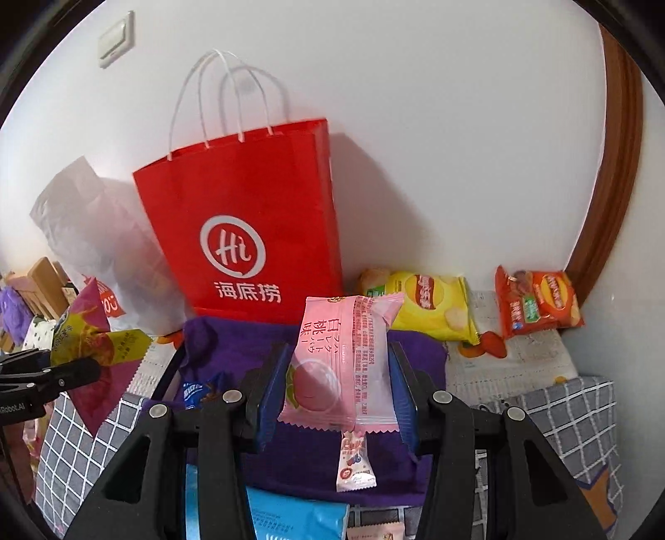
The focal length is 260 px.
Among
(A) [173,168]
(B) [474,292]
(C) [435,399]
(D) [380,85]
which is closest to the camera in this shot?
(C) [435,399]

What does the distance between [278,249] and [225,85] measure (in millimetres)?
228

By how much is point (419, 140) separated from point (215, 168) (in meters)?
0.236

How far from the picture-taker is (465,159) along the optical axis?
27.7cm

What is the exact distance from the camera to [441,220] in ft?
1.112

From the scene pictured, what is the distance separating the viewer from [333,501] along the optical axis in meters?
0.158

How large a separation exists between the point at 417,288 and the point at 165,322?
40.0cm

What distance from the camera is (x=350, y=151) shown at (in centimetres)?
28.8

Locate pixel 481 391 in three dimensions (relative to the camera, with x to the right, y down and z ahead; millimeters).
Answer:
(179, 135, 262)

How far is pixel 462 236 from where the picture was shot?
1.156 ft

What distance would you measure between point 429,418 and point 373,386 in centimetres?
3.2

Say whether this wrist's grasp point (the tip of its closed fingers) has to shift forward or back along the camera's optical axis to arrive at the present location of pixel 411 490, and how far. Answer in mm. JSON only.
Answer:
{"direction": "forward", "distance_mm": 36}

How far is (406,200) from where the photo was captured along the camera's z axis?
32.6 cm

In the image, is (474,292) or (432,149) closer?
(432,149)

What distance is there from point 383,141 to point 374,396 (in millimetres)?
287

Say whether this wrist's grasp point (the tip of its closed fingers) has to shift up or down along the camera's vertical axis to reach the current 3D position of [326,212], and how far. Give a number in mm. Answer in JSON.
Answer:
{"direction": "up", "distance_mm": 105}

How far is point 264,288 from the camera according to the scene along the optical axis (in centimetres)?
30.2

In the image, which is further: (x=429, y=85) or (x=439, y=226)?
(x=439, y=226)

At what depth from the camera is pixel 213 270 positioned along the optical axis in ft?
0.966

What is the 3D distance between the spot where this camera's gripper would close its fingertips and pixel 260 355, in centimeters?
23.6

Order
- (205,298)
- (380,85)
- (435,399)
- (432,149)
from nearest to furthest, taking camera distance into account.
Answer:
(435,399)
(380,85)
(432,149)
(205,298)

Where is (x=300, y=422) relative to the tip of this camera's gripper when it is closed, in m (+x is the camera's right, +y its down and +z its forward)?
(-0.017, 0.023, -0.032)

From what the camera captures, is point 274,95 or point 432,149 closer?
point 274,95

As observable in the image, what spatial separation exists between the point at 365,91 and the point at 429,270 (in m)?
0.282

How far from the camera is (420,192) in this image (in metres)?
0.317

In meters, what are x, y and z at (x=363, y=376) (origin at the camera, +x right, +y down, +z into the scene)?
(0.011, 0.038, 0.099)

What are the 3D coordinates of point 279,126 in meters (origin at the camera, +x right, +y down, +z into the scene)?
(-0.070, -0.188, 0.261)
